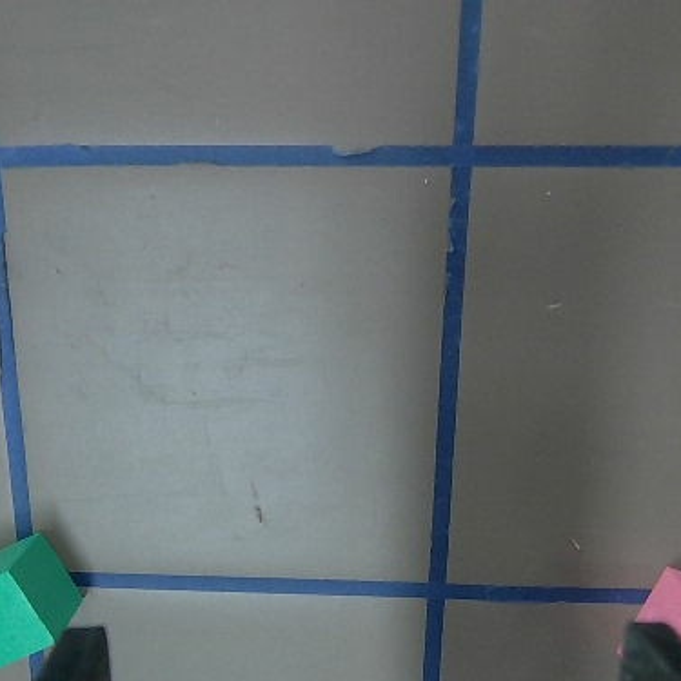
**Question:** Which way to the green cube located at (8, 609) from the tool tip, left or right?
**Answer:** Relative to the end effector, the green cube located at (8, 609) falls on the left.

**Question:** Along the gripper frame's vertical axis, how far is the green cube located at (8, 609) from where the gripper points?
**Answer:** The gripper's vertical error to the green cube located at (8, 609), expressed in its own frame, is 0.113 meters down.

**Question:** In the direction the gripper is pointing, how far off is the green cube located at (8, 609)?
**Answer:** In the gripper's forward direction, the gap from the tips to the green cube located at (8, 609) measures 0.269 meters.

